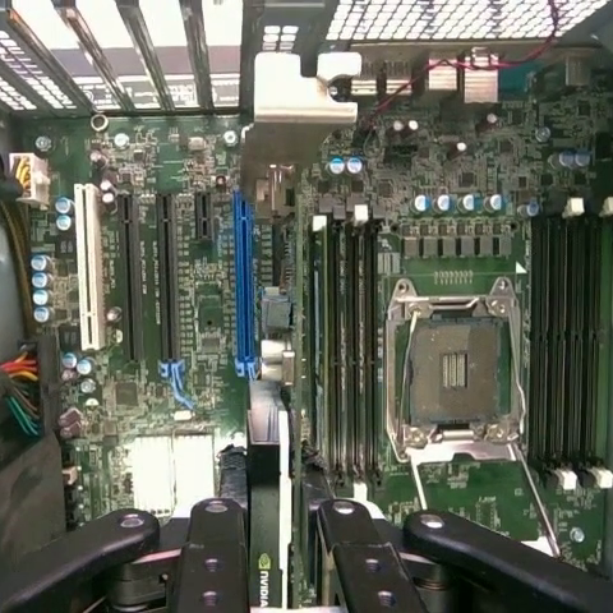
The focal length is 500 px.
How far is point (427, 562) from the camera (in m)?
0.093
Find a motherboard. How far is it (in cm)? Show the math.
Pixel: (425, 277)
Edges: (39, 324), (605, 318)
Apparent span = √((605 - 39)² + (324 - 318)²) = 566 px
Actual span ≈ 31.3 cm
Distance from the camera = focal length × actual span / apparent span = 500 × 31.3 / 566 = 27.7 cm
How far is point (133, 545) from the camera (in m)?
0.090
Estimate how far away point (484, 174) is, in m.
0.273
